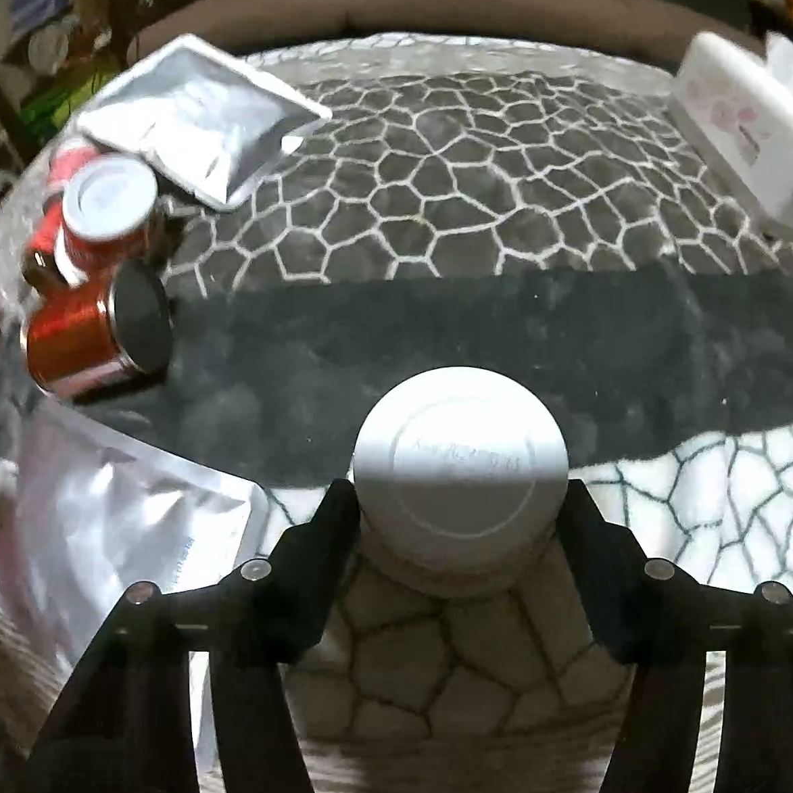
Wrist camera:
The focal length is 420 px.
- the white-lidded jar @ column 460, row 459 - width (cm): 5.6
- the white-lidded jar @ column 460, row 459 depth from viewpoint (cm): 10.6
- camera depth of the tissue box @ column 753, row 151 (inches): 7.6
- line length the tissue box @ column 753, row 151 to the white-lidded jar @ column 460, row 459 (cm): 27.6
